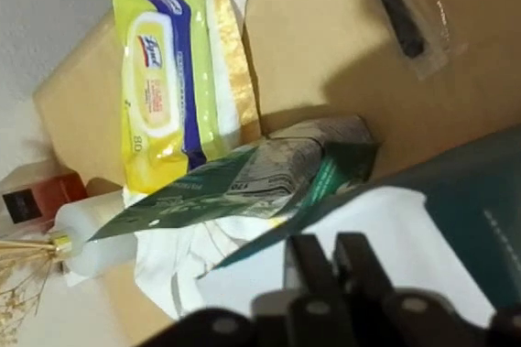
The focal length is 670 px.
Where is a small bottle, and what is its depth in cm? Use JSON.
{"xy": [90, 257], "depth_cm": 68.8}
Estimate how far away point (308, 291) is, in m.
0.14
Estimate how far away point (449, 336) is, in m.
0.12
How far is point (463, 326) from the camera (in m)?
0.12
